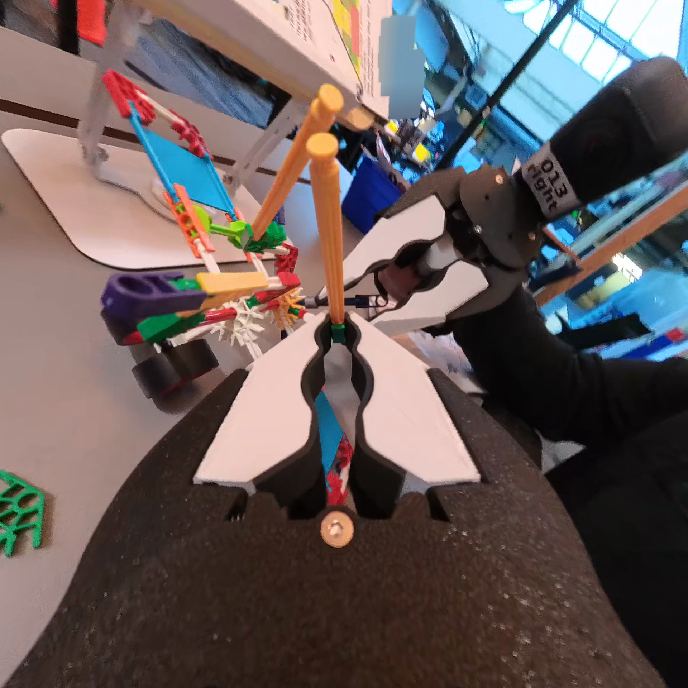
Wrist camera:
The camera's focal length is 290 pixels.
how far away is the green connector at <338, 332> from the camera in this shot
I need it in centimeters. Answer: 13.4
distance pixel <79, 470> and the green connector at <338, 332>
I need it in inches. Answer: 5.7
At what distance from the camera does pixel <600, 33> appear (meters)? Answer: 4.176
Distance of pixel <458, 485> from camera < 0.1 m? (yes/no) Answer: Yes.
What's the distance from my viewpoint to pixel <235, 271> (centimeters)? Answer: 29.7
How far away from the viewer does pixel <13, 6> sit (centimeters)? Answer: 179.7
